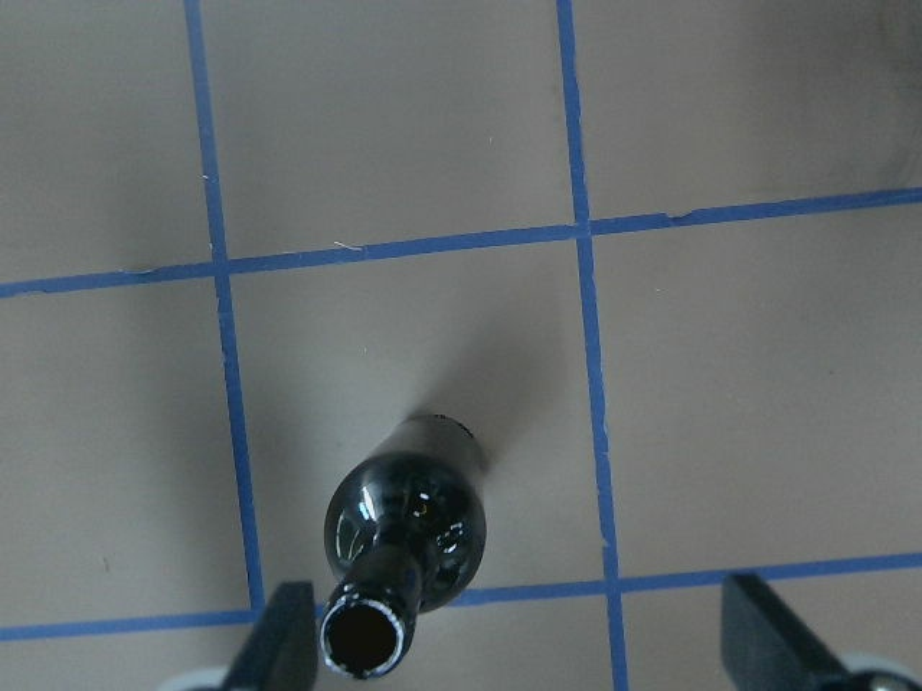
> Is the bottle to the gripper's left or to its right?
left
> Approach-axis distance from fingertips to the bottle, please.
10.8 centimeters
